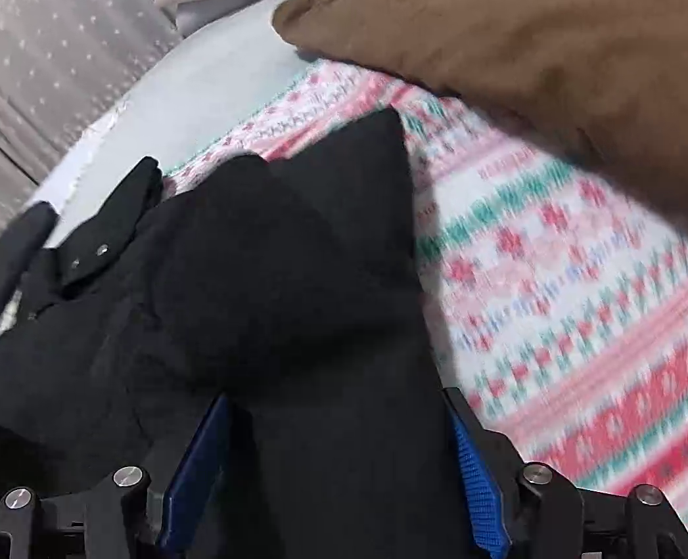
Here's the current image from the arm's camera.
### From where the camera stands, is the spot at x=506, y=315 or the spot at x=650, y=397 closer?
The spot at x=650, y=397

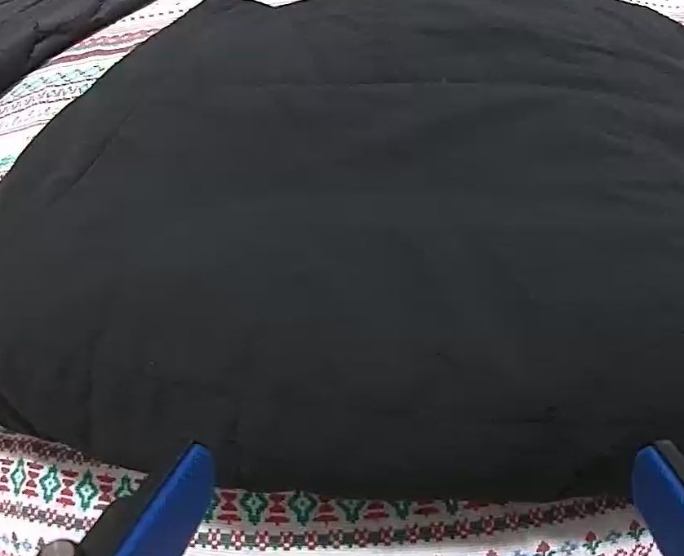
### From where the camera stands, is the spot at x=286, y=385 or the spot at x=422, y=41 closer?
The spot at x=286, y=385

